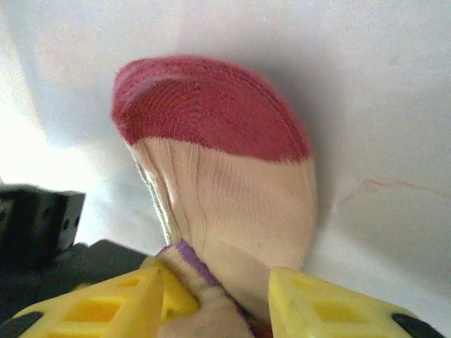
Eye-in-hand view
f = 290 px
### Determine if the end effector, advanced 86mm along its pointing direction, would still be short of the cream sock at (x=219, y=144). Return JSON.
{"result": false}

